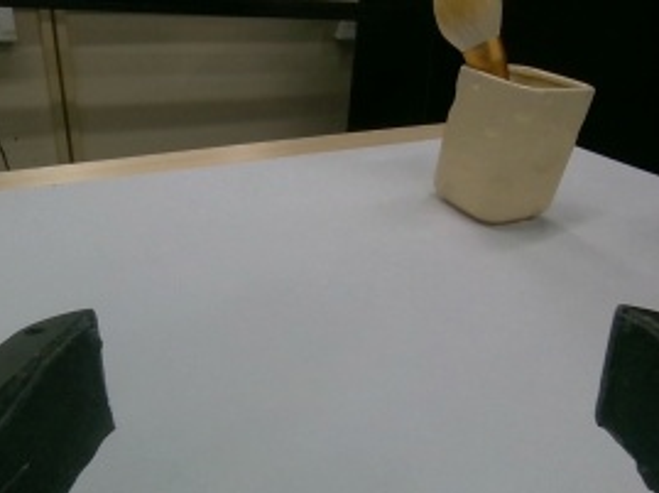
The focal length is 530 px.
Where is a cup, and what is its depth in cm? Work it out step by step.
Pixel: (510, 143)
Endpoints: (444, 127), (567, 161)
Span in the image = sqrt((567 - 444)^2 + (161 - 127)^2) = 128 px
Real span: about 9.9 cm
Distance = focal length * real span / span in the image = 530 * 9.9 / 128 = 41.0 cm
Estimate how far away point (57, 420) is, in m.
0.078
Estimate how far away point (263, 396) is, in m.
0.244
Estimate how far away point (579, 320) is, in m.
0.326
